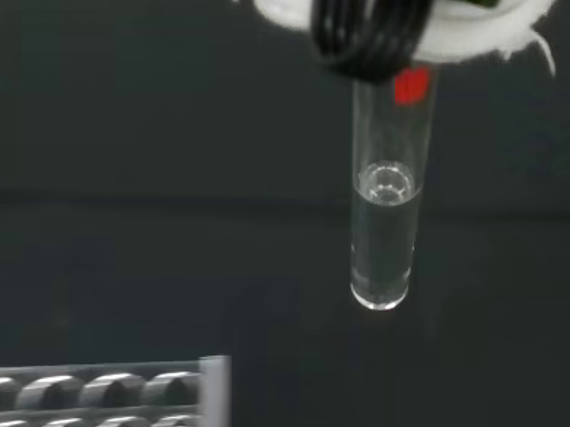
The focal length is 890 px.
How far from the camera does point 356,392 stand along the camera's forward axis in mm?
433

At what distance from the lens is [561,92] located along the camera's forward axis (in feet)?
1.957

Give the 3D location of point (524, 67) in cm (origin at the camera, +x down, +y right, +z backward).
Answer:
(-10.0, 16.3, -61.3)

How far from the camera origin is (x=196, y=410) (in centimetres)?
41.9

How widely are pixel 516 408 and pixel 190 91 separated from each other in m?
0.291

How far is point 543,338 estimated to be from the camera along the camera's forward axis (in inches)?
18.10

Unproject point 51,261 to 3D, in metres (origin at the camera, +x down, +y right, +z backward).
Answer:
(0.026, -0.125, -0.483)

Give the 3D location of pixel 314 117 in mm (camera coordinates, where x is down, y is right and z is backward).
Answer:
(-61, 19, -571)

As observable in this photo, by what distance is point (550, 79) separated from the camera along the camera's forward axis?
0.606 m

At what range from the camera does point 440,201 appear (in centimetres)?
52.5

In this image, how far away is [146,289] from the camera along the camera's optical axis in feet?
1.549

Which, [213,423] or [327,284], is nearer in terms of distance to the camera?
[213,423]

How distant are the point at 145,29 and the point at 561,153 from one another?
29.2 centimetres

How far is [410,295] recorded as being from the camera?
1.561ft

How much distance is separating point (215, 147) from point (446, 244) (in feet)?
0.504

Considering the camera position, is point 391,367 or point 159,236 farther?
point 159,236

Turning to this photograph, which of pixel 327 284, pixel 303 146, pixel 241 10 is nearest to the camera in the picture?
pixel 327 284

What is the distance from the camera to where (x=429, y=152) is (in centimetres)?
55.3

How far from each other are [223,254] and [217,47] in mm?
186

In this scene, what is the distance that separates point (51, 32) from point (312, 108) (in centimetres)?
18.9

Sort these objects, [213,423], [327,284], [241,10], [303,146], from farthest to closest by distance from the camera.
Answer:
1. [241,10]
2. [303,146]
3. [327,284]
4. [213,423]

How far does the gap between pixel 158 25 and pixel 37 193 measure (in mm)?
173

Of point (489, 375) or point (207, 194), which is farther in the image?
point (207, 194)
